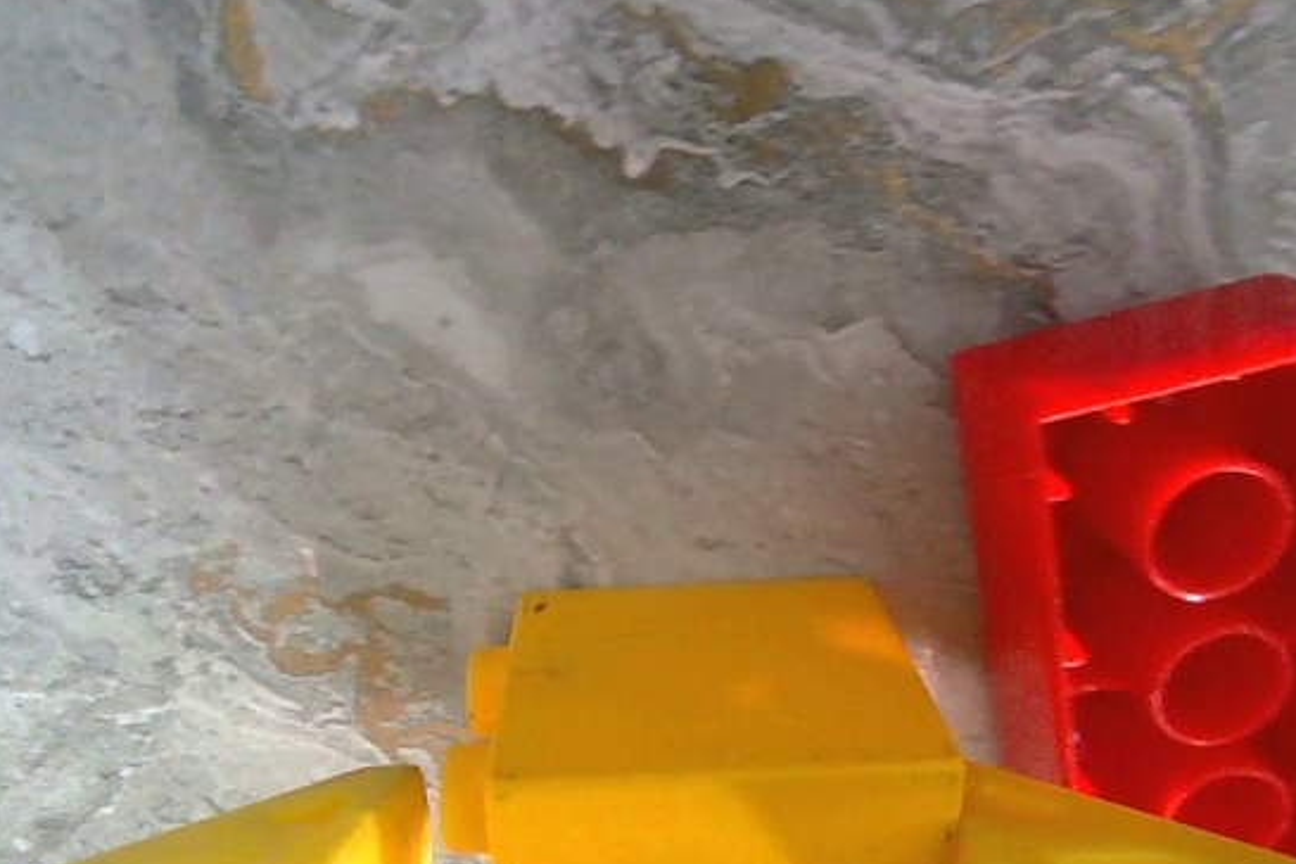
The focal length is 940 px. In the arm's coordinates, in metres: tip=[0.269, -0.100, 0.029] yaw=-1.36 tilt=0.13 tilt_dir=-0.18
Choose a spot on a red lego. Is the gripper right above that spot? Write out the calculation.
Red lego: at (1183, 461)
Going straight down, the gripper lands at: (660, 814)
Offset right in the picture: about 0.042 m
Offset up in the picture: about 0.039 m
Picture right, in the arm's axes = (cos(yaw), sin(yaw)) = (cos(-1.36), sin(-1.36)) = (0.209, -0.978)
Picture up, in the arm's axes = (-sin(yaw), cos(yaw)) = (0.978, 0.209)
Move = offset right * picture right + offset up * picture up = 0.042 * (0.209, -0.978) + 0.039 * (0.978, 0.209) = (0.047, -0.033) m
New position = tip + move = (0.269, -0.100) + (0.047, -0.033) = (0.316, -0.133) m
Distance to move = sqrt(0.047^2 + (-0.033)^2) = 0.057 m
Lined up (within 0.02 m)? 0.057 >= 0.02, so no
